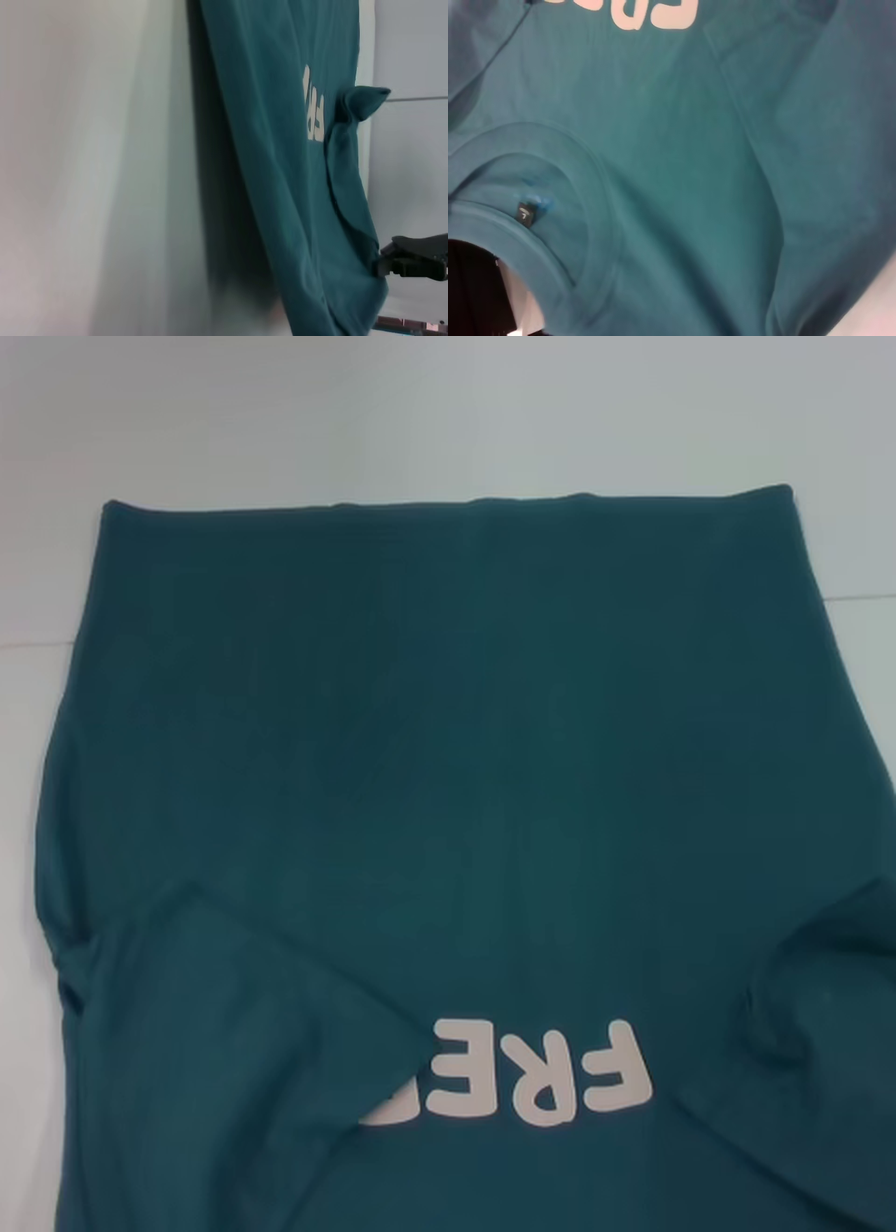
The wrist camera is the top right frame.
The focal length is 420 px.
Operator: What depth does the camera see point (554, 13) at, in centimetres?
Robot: 31.5 centimetres
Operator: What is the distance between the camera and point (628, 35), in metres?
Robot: 0.274 metres
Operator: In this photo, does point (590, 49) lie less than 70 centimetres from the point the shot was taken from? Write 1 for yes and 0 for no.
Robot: 1
